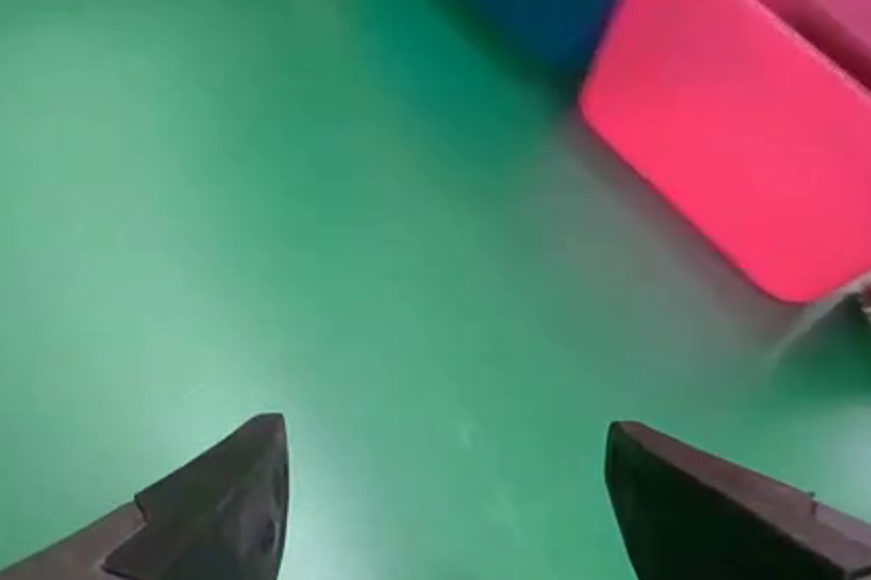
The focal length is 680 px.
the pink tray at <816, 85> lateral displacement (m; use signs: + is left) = -0.103
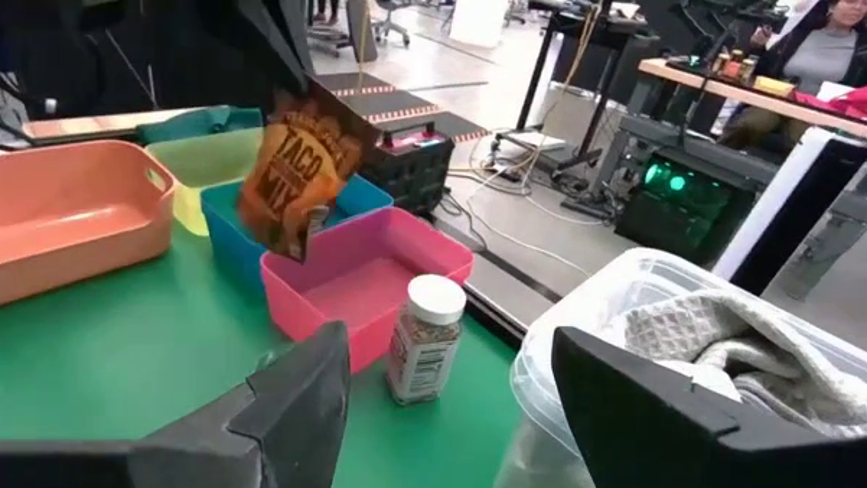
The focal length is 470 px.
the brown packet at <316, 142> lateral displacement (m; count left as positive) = 0.071
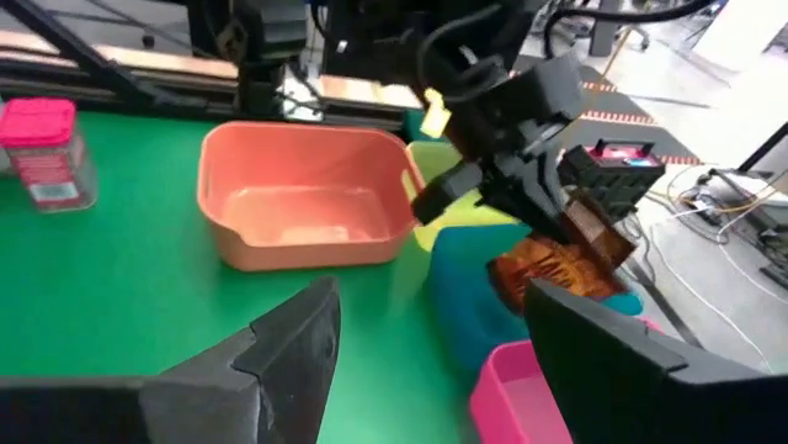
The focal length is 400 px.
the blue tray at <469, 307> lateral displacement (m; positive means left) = -0.047
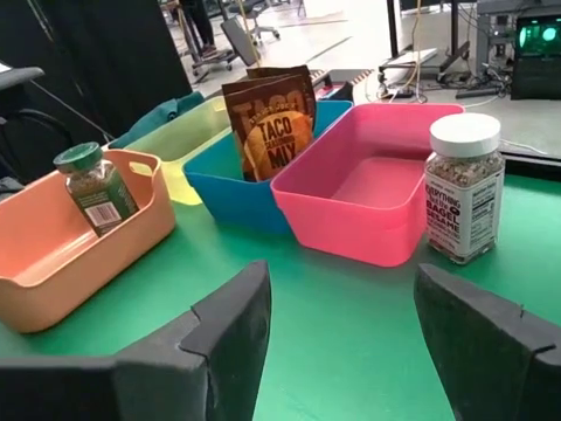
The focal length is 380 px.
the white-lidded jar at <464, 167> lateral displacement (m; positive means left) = -0.092
